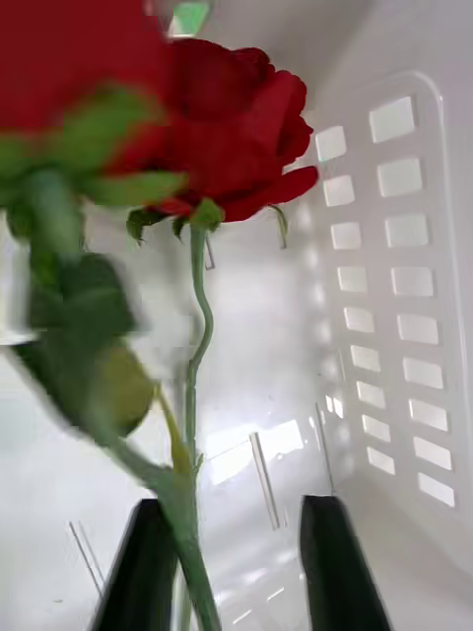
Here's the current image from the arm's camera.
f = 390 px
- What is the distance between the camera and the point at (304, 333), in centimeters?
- 24.4 centimeters
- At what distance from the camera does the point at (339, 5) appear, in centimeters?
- 16.6 centimeters
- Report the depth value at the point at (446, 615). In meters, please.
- 0.218 meters
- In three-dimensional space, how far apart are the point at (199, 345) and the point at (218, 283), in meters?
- 0.036 meters
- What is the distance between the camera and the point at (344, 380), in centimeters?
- 25.5 centimeters
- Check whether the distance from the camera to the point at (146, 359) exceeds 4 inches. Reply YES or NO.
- YES
